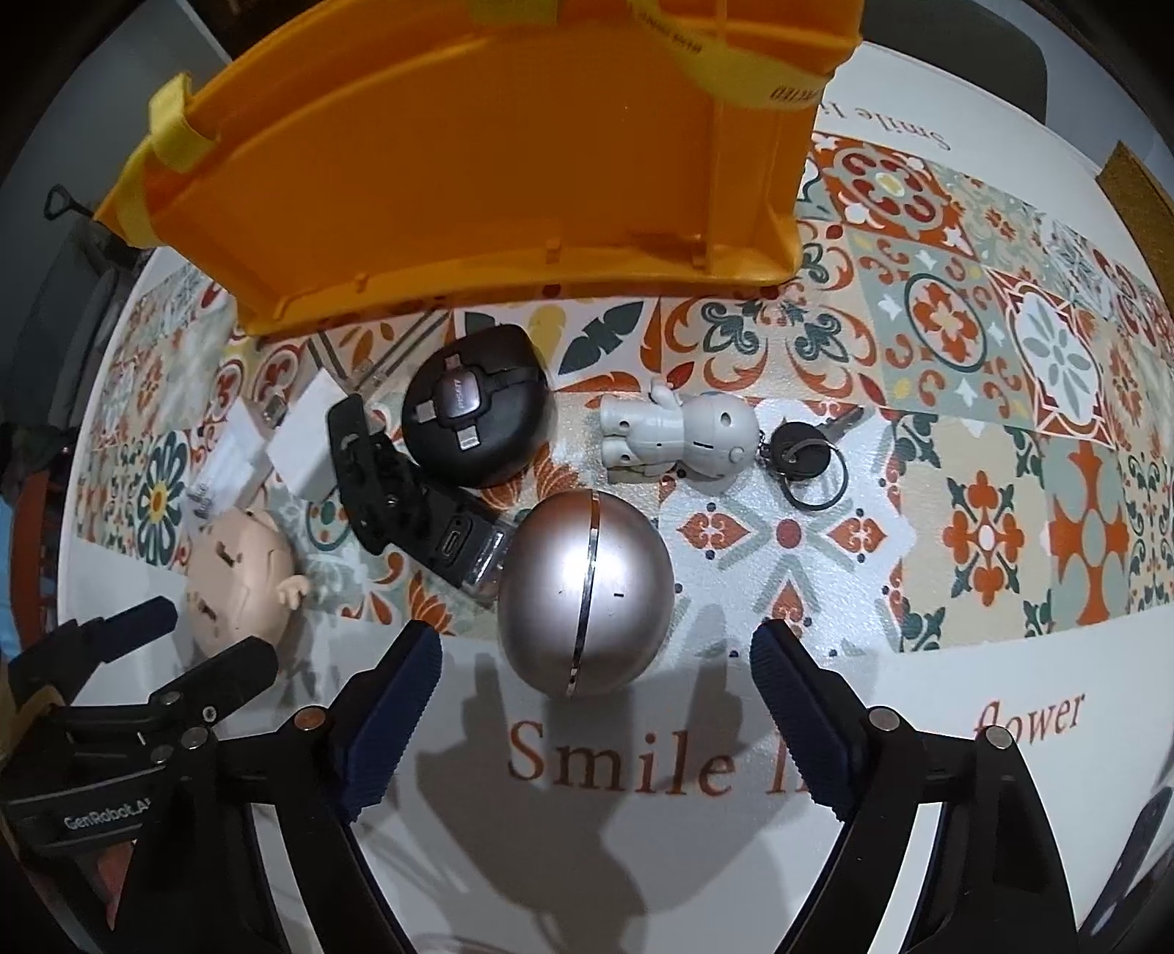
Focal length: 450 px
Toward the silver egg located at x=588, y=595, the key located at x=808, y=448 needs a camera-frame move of 75 mm to the left, 44 mm down and 20 mm back.
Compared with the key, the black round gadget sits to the left in the photo.
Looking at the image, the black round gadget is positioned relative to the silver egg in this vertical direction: up.
